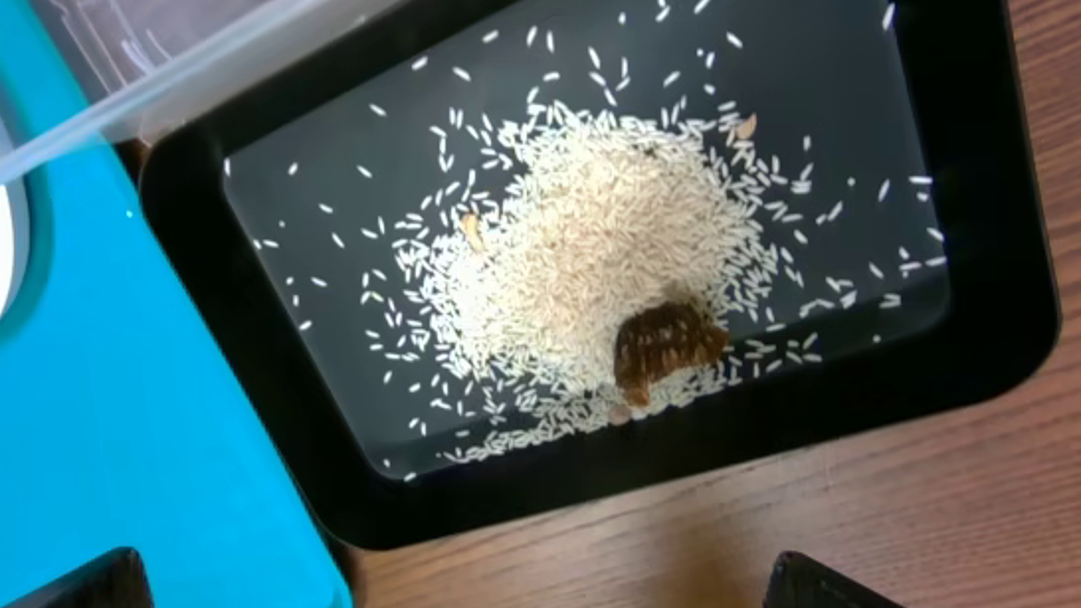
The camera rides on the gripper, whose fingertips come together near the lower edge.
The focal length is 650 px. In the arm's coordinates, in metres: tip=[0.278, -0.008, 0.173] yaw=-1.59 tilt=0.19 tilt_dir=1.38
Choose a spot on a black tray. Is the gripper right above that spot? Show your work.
Black tray: at (971, 339)
Spot straight below the gripper: (537, 270)
Offset right in the image ≈ 0.151 m
Offset up in the image ≈ -0.012 m
Image right, in the arm's axes = (cos(yaw), sin(yaw)) = (cos(-1.59), sin(-1.59)) = (-0.019, -1.000)
Image up, in the arm's axes = (-sin(yaw), cos(yaw)) = (1.000, -0.019)
Move = offset right * image right + offset up * image up = 0.151 * (-0.019, -1.000) + (-0.012) * (1.000, -0.019) = (-0.015, -0.151) m
Goal = tip + move = (0.278, -0.008) + (-0.015, -0.151) = (0.263, -0.159) m
Distance to move = sqrt((-0.015)^2 + (-0.151)^2) = 0.152 m
Lined up (within 0.02 m)? 0.152 >= 0.02, so no
